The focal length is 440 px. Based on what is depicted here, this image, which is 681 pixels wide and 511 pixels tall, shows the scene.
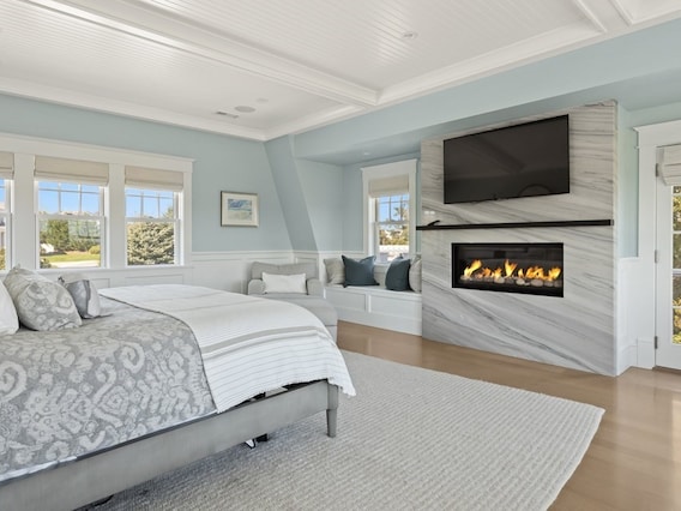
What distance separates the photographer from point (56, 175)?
4.63 meters

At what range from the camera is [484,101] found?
4.09 m

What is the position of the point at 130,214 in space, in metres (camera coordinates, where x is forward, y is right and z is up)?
(5.28, -2.57, 0.51)

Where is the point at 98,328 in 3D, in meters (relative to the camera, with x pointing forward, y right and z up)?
(1.95, -1.09, -0.33)

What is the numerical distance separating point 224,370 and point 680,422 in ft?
9.45

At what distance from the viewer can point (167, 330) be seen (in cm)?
198

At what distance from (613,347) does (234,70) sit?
4061mm

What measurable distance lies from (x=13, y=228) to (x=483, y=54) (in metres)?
4.86

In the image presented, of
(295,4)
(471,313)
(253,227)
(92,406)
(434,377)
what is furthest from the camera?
(253,227)

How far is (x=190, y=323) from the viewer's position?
2.08 metres

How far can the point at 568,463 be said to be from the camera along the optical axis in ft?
7.58

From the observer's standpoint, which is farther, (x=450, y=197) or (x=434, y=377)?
(x=450, y=197)

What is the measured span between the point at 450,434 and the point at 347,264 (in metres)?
3.96

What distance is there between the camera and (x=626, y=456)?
2.42 metres

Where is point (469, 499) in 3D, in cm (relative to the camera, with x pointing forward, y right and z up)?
(197, 57, -108)

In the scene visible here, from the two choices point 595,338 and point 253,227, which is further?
point 253,227

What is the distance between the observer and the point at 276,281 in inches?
219

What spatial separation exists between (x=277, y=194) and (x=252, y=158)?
70cm

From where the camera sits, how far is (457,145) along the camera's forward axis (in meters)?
4.85

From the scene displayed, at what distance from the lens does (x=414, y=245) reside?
609cm

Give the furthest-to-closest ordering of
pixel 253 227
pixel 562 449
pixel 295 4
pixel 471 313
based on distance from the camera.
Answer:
1. pixel 253 227
2. pixel 471 313
3. pixel 295 4
4. pixel 562 449

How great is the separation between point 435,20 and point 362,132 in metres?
2.05

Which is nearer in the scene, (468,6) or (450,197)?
(468,6)
